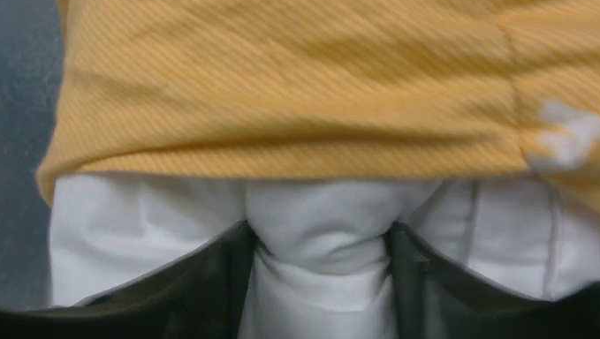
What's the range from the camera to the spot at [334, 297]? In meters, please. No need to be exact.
0.12
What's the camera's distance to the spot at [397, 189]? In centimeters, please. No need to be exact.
12
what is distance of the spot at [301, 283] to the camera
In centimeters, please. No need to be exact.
12
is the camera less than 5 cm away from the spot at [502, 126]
no
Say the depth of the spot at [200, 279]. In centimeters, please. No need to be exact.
10
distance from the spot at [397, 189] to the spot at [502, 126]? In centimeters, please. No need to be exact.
4
